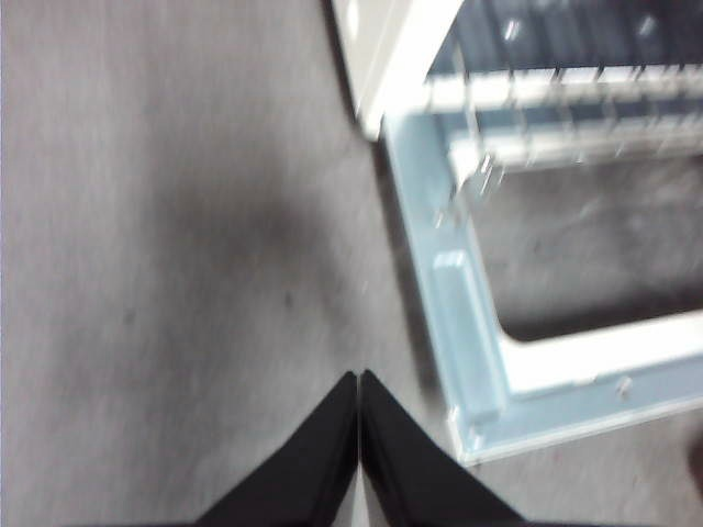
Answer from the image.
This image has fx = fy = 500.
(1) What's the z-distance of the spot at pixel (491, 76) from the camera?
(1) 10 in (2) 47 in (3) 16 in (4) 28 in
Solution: 1
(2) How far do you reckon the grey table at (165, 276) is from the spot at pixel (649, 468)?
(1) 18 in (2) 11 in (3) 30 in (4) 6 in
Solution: 2
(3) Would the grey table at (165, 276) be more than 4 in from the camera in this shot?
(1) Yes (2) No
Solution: 1
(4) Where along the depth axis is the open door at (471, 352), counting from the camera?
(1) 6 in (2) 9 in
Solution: 2
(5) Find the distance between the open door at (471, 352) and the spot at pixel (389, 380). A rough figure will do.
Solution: 2 in
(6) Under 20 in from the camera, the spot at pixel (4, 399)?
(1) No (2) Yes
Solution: 2
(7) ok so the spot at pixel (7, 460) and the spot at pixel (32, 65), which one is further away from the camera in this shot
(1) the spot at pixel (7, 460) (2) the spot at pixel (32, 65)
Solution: 2
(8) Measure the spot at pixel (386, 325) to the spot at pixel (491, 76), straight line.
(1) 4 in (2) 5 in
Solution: 2
